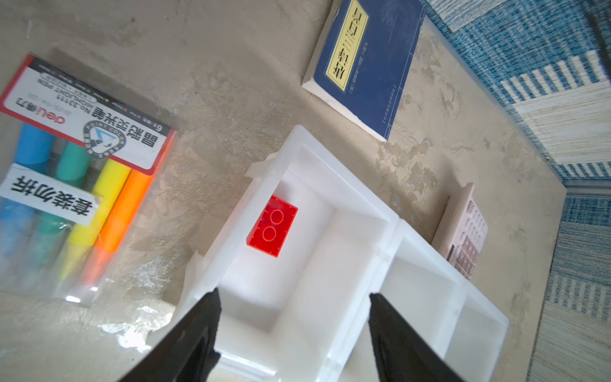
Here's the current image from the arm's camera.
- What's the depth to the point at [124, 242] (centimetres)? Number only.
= 17.5
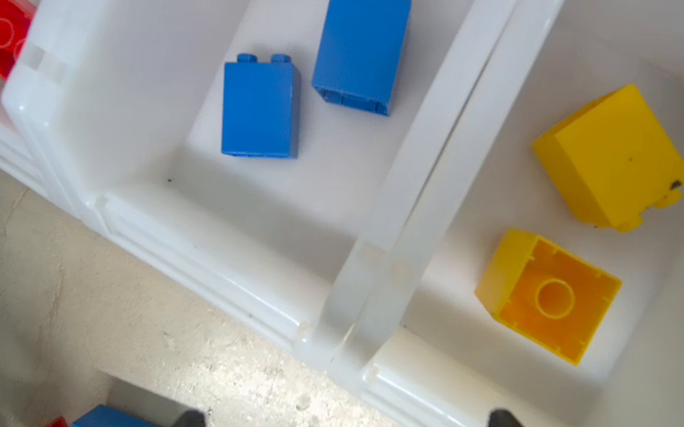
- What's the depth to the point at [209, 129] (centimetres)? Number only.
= 20.5
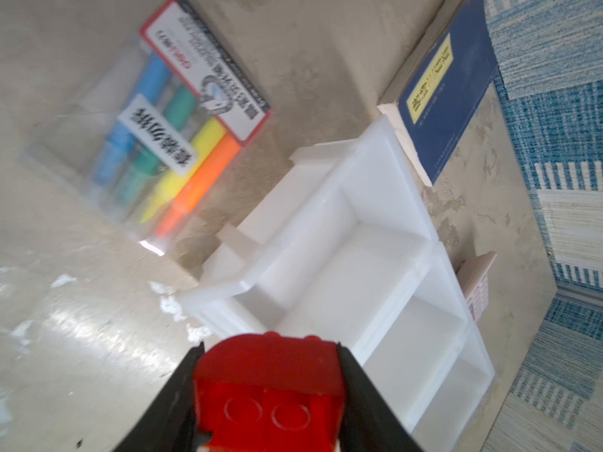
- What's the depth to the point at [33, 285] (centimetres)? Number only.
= 14.3
